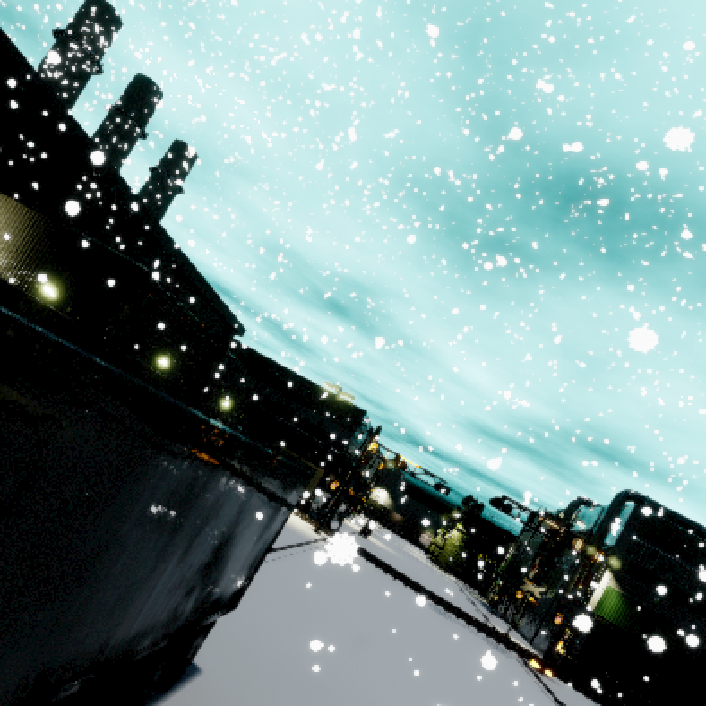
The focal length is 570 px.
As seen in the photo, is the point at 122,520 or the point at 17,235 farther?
the point at 17,235

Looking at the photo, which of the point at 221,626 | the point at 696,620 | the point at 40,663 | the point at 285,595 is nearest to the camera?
the point at 40,663

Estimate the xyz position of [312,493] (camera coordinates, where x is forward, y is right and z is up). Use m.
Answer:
(48.27, -3.60, -12.32)

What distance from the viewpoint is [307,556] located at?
28749mm

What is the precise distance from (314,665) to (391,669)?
5763mm

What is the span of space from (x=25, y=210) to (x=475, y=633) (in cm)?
3741

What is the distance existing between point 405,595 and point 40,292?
29.6 metres

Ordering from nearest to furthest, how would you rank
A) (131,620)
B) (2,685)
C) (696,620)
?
(2,685) < (131,620) < (696,620)

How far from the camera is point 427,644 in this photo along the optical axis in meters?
24.6

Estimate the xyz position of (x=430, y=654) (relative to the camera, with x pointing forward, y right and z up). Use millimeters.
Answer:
(22714, 3117, -12379)

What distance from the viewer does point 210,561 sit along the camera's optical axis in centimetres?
674

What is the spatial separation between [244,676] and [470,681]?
15.3 meters

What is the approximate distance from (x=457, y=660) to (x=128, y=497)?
25514 millimetres

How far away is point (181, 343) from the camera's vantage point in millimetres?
22075

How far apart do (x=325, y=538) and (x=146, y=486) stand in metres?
37.6

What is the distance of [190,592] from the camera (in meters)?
6.59

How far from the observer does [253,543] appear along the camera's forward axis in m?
8.45

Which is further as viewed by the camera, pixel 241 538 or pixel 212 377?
pixel 212 377

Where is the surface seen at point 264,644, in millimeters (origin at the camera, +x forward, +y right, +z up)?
(12470, -2054, -6750)

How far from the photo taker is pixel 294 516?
41587 mm

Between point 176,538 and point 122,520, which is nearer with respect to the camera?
point 122,520

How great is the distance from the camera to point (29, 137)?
21201 mm

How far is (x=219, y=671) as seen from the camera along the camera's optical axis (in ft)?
31.9
